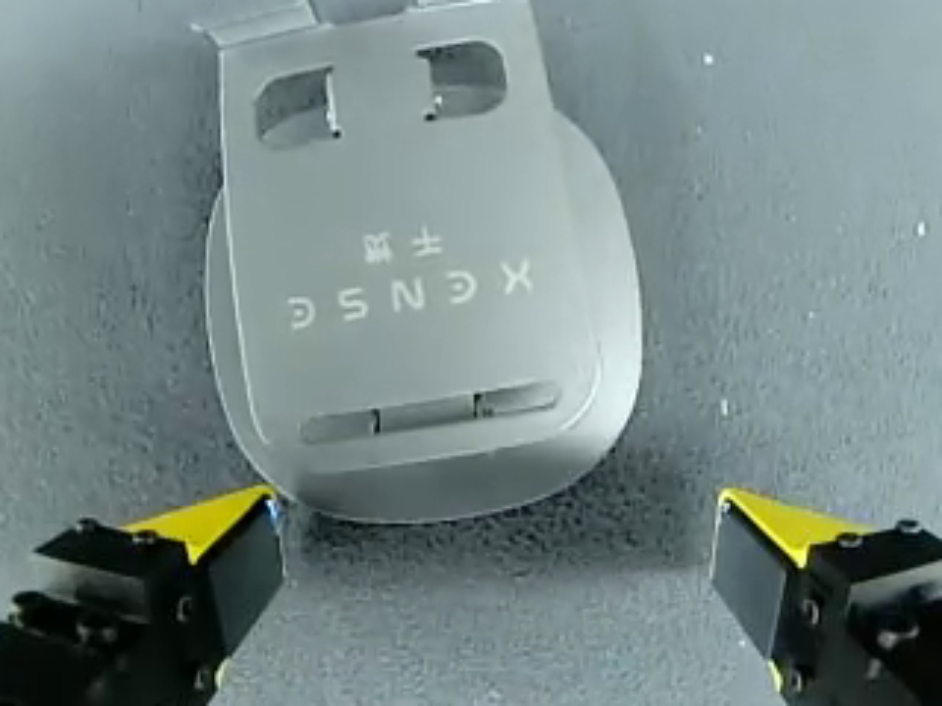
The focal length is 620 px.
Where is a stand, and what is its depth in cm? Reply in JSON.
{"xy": [419, 295], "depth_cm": 9.7}
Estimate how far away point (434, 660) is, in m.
0.106
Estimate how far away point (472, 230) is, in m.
0.099
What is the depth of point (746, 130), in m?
0.119
